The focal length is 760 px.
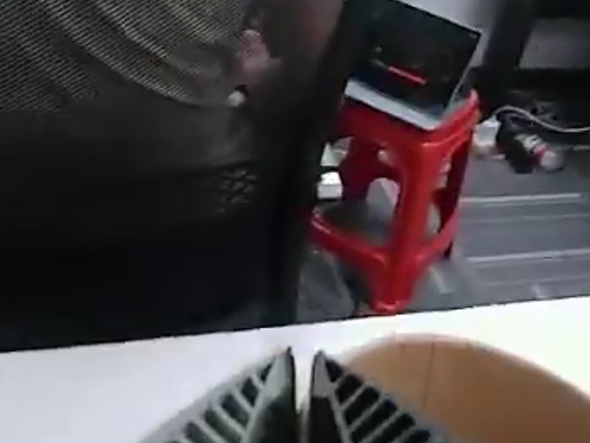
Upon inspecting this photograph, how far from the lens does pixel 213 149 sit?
73.0cm

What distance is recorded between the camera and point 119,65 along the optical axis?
0.65 meters

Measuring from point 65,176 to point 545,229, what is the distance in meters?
1.43

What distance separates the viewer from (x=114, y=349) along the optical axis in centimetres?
55.1

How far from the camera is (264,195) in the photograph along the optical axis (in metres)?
0.78

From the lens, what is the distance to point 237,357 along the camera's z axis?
21.71 inches

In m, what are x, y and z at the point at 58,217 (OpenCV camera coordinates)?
(-0.224, -0.004, 0.740)

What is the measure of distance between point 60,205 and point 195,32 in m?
0.22

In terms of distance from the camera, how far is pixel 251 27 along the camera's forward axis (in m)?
0.65

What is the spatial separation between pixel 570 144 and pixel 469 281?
0.75m

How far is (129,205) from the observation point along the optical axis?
74.8cm

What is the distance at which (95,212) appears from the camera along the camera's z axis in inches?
29.28

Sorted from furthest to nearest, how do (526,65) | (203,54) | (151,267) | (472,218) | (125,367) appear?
1. (526,65)
2. (472,218)
3. (151,267)
4. (203,54)
5. (125,367)

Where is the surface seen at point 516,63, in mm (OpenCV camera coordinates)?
(652, -466, 2220)

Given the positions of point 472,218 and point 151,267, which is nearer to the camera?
point 151,267

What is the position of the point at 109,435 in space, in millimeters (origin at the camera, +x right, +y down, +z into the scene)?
(-117, 135, 492)

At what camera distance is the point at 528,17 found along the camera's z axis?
2.15 m

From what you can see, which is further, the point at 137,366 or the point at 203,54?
the point at 203,54

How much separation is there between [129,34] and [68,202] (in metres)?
0.18

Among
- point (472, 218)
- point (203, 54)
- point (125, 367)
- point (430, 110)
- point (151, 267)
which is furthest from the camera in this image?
point (472, 218)

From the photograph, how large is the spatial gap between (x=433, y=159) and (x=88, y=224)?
747mm

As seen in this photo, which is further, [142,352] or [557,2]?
[557,2]

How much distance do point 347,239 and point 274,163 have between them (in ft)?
2.64
